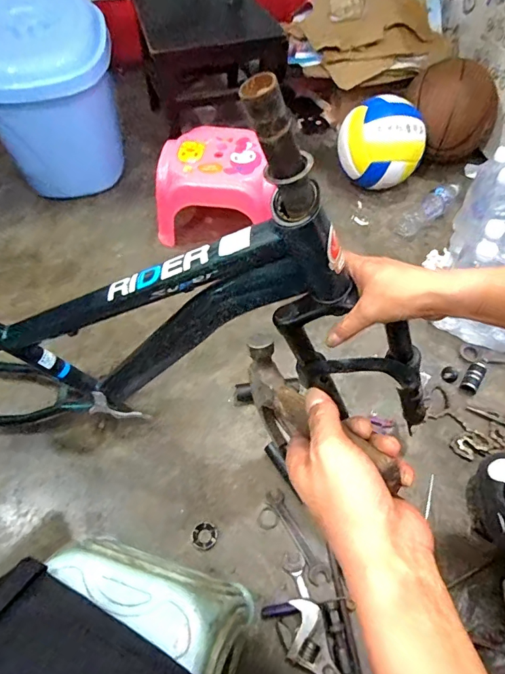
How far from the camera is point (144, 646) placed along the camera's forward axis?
451mm

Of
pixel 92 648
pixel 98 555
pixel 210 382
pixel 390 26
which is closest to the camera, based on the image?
pixel 92 648

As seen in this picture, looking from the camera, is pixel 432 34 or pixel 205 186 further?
pixel 432 34

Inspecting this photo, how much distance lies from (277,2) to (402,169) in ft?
2.396

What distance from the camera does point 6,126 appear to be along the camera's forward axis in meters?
0.955

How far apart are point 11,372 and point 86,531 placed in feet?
1.144

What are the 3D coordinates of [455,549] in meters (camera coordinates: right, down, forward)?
(0.328, 0.344, 0.707)

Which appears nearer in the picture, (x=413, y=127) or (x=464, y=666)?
(x=464, y=666)

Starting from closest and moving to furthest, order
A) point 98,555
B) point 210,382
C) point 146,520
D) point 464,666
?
point 464,666 → point 98,555 → point 146,520 → point 210,382

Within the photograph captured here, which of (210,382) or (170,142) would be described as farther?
(170,142)

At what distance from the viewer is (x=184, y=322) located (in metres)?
0.561

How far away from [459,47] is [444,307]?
1.167 metres

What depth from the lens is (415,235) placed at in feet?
3.538

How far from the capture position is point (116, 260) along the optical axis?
3.482 feet

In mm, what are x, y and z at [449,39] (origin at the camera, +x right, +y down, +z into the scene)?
(545, -823, 1242)

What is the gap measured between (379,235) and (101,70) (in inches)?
27.52

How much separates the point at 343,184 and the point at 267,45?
1.400ft

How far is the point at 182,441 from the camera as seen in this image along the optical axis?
32.23 inches

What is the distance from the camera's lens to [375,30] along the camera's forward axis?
116.3 cm

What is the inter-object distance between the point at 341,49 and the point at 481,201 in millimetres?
568

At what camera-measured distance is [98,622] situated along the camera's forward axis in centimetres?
46.3

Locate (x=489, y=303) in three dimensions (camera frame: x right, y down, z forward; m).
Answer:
(0.206, -0.029, 0.383)

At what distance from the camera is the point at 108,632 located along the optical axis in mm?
457
